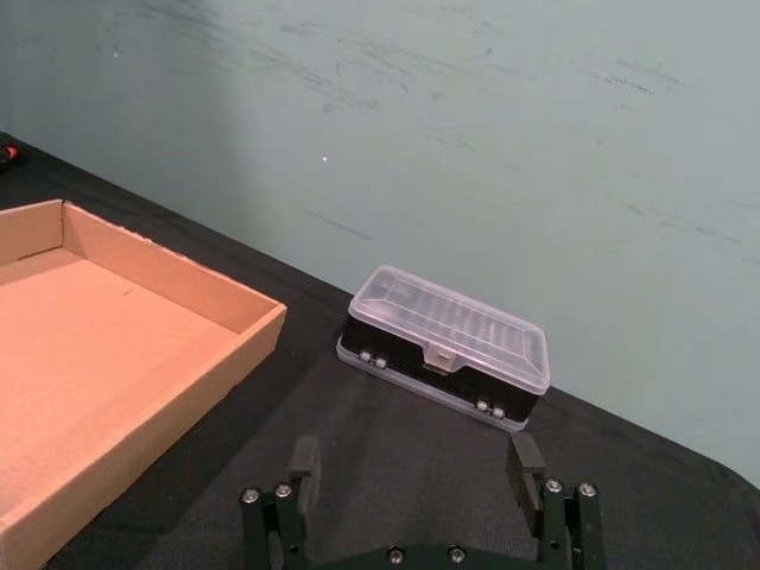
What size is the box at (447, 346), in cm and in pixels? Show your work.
Actual size ≈ 14.9 cm
Endpoints: (349, 306), (546, 388)
Size in the image = √((546 - 349)² + (388 - 306)²) = 213 px
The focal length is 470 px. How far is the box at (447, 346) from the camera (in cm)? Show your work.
Depth = focal length × actual size / size in the image = 470 × 14.9 / 213 = 32.9 cm
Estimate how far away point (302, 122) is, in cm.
68.7
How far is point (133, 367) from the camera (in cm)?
28.3
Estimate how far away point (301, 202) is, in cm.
73.3
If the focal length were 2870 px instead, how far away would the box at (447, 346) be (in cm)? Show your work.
Depth = focal length × actual size / size in the image = 2870 × 14.9 / 213 = 200.8 cm
